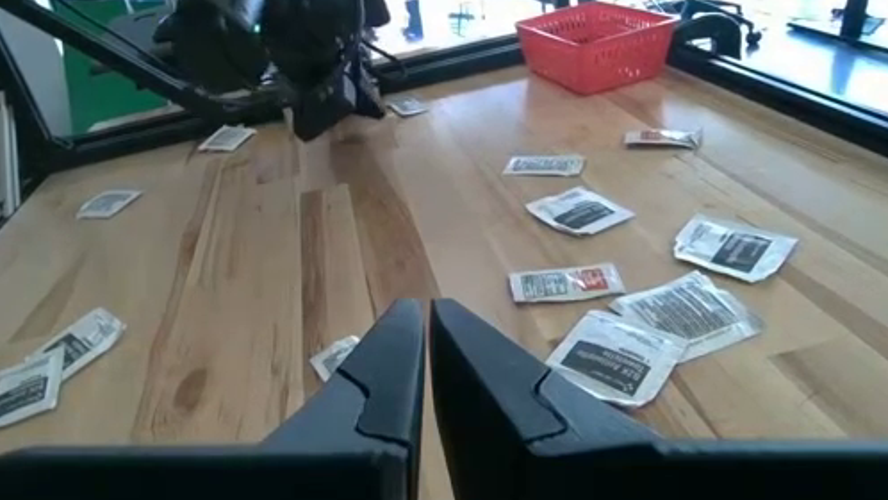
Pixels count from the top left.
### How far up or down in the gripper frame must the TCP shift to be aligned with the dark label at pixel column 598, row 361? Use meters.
0.108m down

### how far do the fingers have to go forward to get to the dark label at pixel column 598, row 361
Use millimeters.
around 146mm

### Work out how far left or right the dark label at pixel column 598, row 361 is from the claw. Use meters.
0.097m to the right

